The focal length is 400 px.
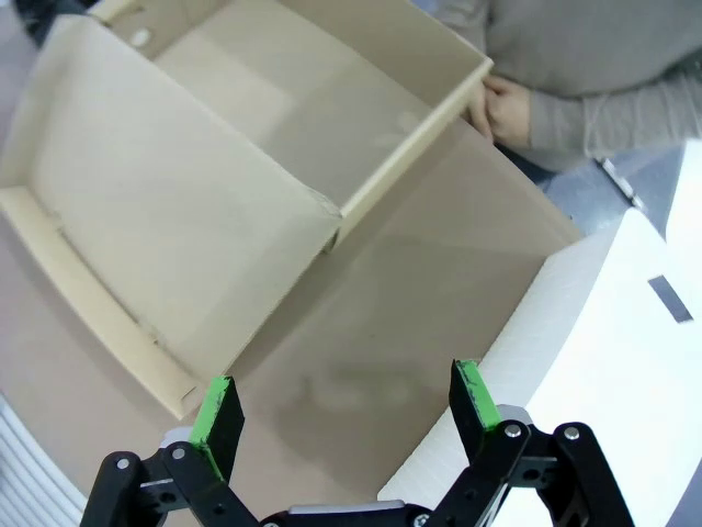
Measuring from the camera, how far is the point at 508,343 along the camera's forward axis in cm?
35.0

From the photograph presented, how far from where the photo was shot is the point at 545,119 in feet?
1.49

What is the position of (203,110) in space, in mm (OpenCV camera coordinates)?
(-109, -118, 261)

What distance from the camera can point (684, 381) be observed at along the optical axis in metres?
0.32

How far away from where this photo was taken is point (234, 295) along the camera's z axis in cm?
29.6

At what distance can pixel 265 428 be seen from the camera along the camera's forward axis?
343 mm

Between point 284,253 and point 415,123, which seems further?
point 415,123

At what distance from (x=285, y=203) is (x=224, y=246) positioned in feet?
0.20

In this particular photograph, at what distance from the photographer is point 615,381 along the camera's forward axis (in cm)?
30.9

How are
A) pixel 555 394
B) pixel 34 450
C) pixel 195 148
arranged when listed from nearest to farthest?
pixel 555 394, pixel 195 148, pixel 34 450

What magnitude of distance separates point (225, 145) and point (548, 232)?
35.1cm

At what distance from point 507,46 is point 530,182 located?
19.3 centimetres

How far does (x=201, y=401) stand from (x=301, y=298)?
13.5 centimetres

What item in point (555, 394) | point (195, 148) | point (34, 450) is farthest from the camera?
point (34, 450)

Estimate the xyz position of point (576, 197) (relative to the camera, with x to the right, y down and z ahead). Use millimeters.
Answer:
(903, -301, 1400)

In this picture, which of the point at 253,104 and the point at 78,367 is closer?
the point at 78,367

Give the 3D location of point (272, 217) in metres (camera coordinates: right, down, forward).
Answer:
(-0.054, -0.037, 0.268)

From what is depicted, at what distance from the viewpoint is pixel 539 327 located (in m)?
0.31

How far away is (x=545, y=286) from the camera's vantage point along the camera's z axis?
36.0cm

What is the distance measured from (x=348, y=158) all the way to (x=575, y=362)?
284mm

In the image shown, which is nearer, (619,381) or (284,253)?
(284,253)

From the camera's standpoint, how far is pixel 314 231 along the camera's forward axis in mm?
263

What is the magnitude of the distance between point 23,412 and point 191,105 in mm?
368
